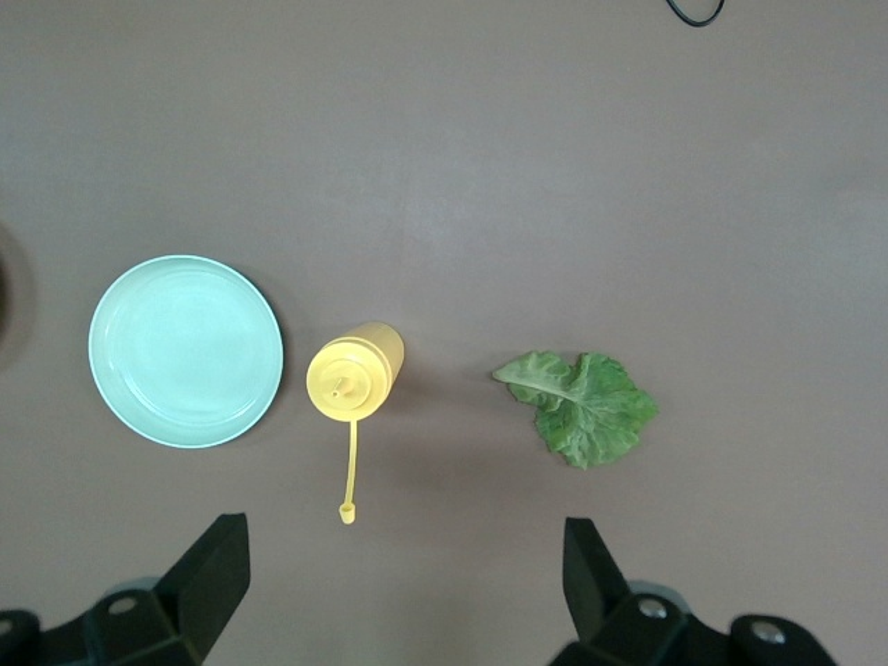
**If a divider were set up midway between the green lettuce leaf and the yellow squeeze bottle at x=357, y=371, which compartment would the yellow squeeze bottle at x=357, y=371 end up in, from the camera's view: left or right?**
Left.

**To pan the camera from the green lettuce leaf toward the yellow squeeze bottle at x=357, y=371, which way should it turn, right or left?**
Left.

